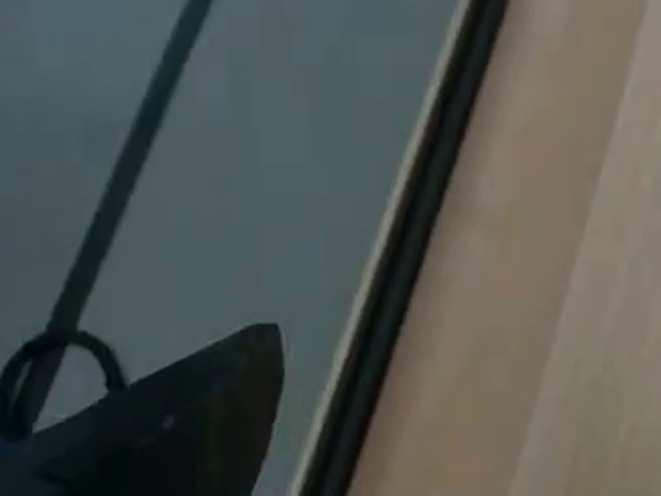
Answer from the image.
**How far into the scene is the spot at pixel x=68, y=51, counting from the camera? No need to be exact. Spell it out.**
One hundred seventy-seven centimetres

**what is distance of the spot at pixel x=173, y=419 to the camera
No need to be exact. Spell it out.**
Eight centimetres

**Tell me how far into the scene the spot at pixel x=592, y=11 sits, measured from the camera. No need to be exact. Spell it out.**
Thirty-eight centimetres

**How much is the distance from the spot at pixel x=173, y=419 to the spot at pixel x=247, y=458? No need to be exact. Spell it out.**
Two centimetres

